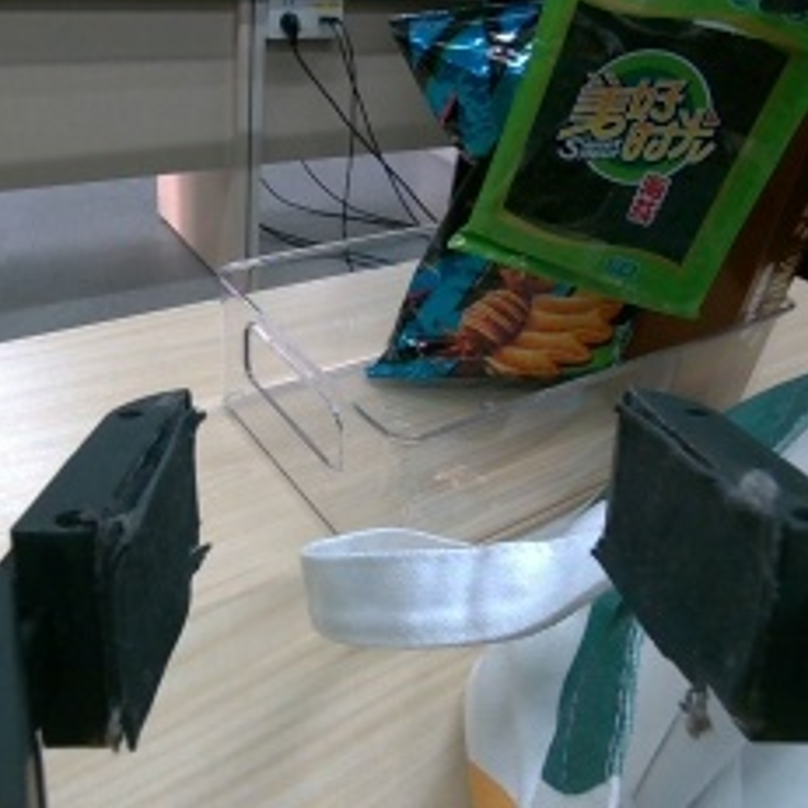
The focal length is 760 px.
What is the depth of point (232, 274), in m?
0.364
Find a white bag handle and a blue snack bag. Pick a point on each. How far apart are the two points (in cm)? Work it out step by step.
White bag handle: at (445, 585), depth ≈ 18.8 cm
Blue snack bag: at (470, 299), depth ≈ 38.7 cm
Difference in the image plane ≈ 10.2 cm
Depth difference = 38.7 - 18.8 = 19.9 cm
Total distance = sqrt(difference in the image plane^2 + depth difference^2) = sqrt(10.2^2 + 19.9^2) = 22.4 cm
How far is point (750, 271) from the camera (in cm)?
35.0
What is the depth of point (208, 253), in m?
1.922
